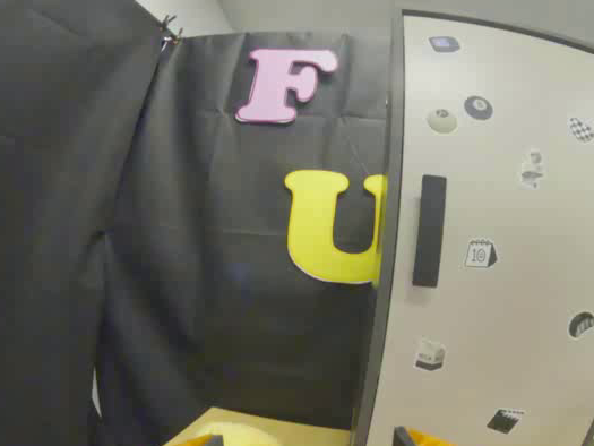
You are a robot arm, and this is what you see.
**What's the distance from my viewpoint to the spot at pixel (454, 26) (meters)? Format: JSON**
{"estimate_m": 0.422}

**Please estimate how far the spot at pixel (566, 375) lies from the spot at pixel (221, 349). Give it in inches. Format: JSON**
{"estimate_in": 28.0}

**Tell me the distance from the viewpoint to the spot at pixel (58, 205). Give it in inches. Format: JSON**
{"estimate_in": 35.1}

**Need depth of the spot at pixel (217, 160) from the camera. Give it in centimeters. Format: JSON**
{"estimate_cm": 86.7}

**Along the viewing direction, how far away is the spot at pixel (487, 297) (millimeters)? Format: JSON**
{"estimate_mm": 370}

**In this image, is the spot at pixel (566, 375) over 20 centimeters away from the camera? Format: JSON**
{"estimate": true}

